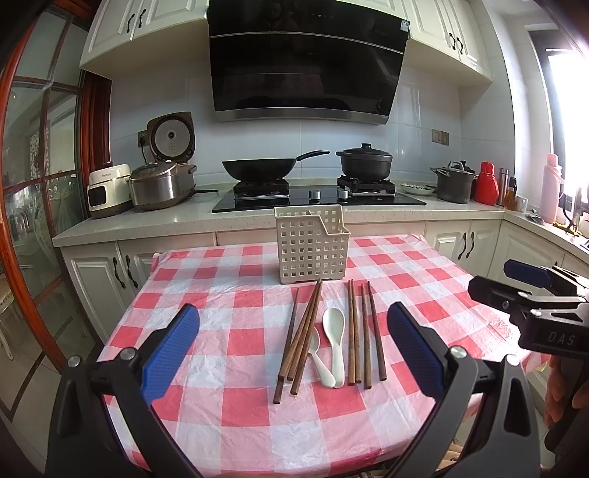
Question: How far away does the cream perforated plastic basket located at (x=311, y=250) sit from the point where this was shot (cm)?
Answer: 45.7 centimeters.

Question: Depth estimate for the spot at (x=155, y=84), please. Report lengths in cm.
Answer: 88.2 centimeters.

Question: From the camera, how far is the spot at (x=189, y=159) (cm)?
Answer: 101.9 centimeters.

Question: Hey, which is nearer the camera, the spot at (x=275, y=135) or the spot at (x=291, y=75)?
Answer: The spot at (x=291, y=75).

Question: If I'm looking through this camera, how far away is the spot at (x=345, y=346) (cm)?
Answer: 30.6 centimeters.

Question: Estimate the true distance between the spot at (x=155, y=84) and the cream perforated plastic basket located at (x=311, y=250). Report lengths in cm.
Answer: 130.8 centimeters.

Question: Figure out whether the spot at (x=455, y=84) or the spot at (x=131, y=254) is nearer the camera.
Answer: The spot at (x=131, y=254).

Question: how far is the spot at (x=275, y=135) from the spot at (x=189, y=159) in real life
Report lengths in cm.
Answer: 46.7 centimeters.

